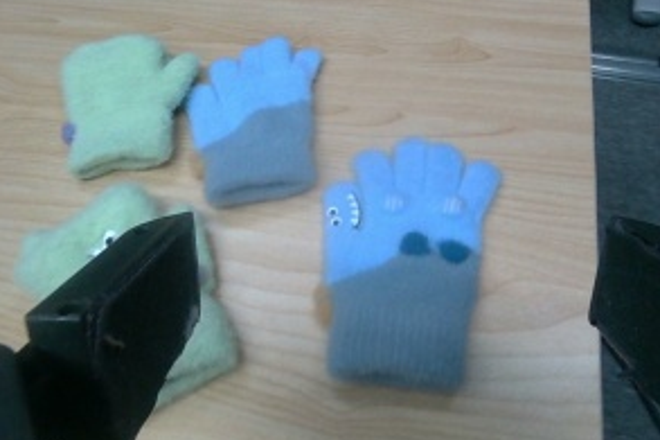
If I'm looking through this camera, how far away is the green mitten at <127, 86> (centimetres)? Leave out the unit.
29.5

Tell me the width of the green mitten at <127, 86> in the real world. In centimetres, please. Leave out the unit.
6.9

